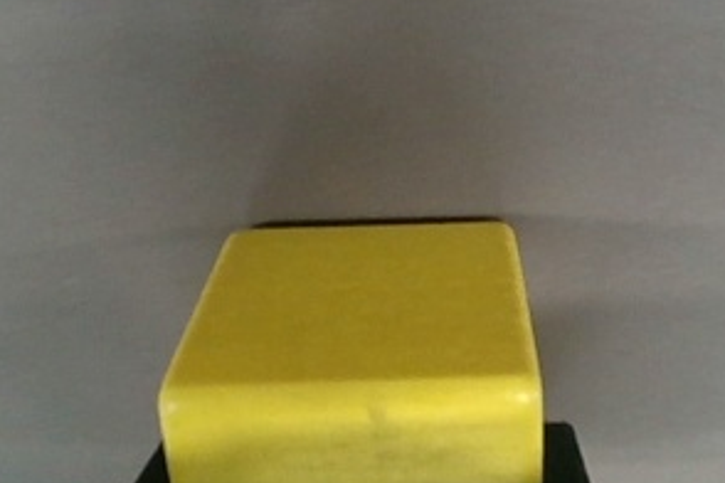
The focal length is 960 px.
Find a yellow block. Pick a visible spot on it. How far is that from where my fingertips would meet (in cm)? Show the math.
Where the fingertips would meet: at (370, 469), depth: about 16.4 cm
Yellow block: at (353, 395), depth: about 11.9 cm
Ahead = object depth - fingertip depth = 11.9 - 16.4 = -4.5 cm
Right of the fingertips: about 0.1 cm
Down from the fingertips: about -2.6 cm
Total distance = sqrt(ahead^2 + right^2 + down^2) = sqrt((-4.5)^2 + 0.1^2 + (-2.6)^2) = 5.2 cm
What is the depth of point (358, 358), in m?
0.124
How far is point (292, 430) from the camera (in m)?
0.119
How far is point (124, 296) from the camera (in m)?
0.166
